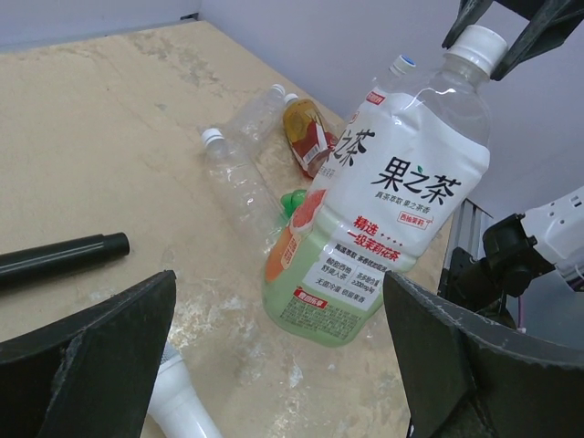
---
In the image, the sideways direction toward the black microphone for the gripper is left.
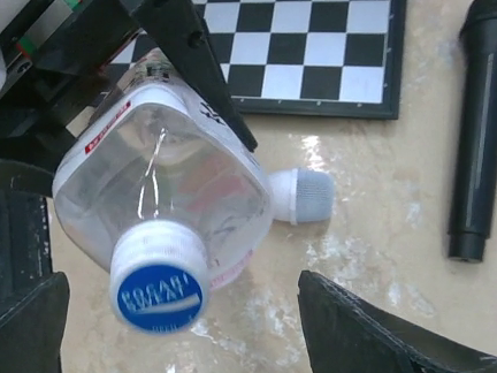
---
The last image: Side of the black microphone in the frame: right.
